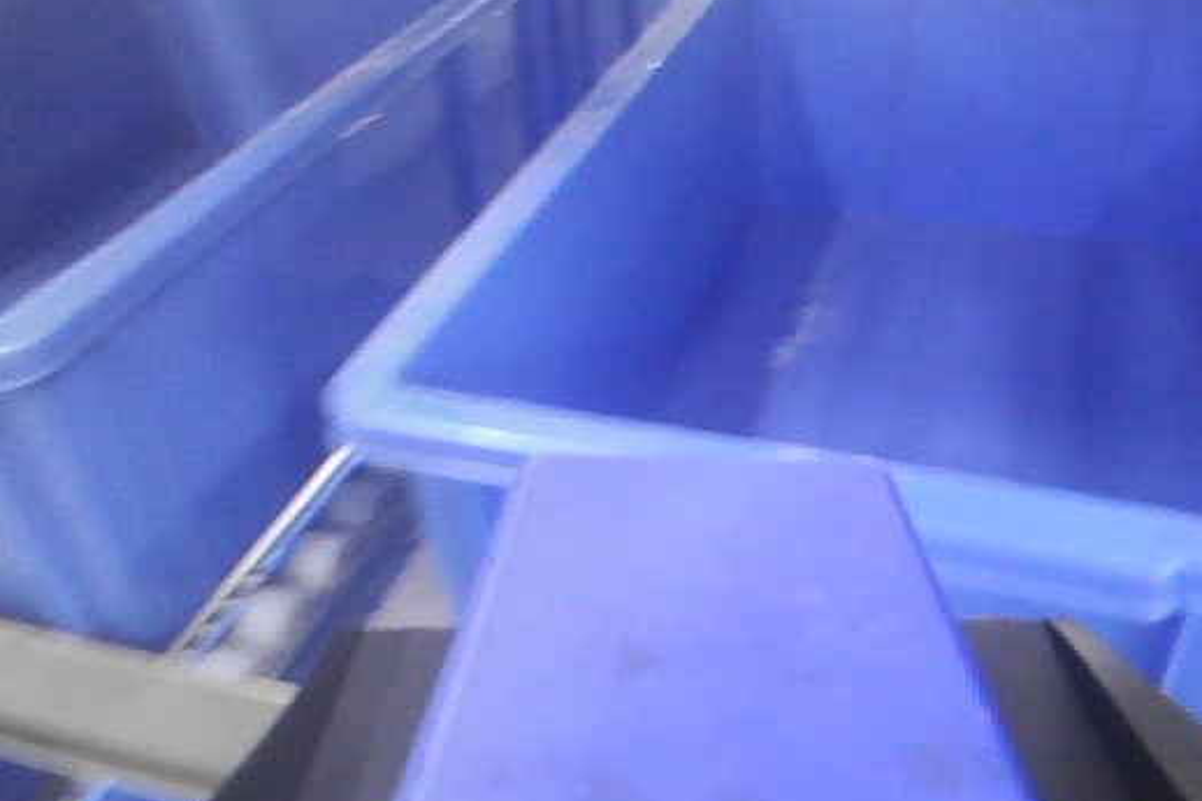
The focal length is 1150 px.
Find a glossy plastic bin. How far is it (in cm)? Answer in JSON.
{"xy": [175, 228], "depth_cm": 43.1}
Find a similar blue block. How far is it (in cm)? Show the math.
Position in the image: (715, 753)
Endpoints: (425, 720), (996, 720)
Apparent span = 996 - 425 = 571 px
Real span ≈ 3.8 cm
Distance from the camera = focal length × real span / apparent span = 1150 × 3.8 / 571 = 7.7 cm
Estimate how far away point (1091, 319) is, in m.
0.65
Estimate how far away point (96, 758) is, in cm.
43.0
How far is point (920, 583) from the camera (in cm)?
9.2
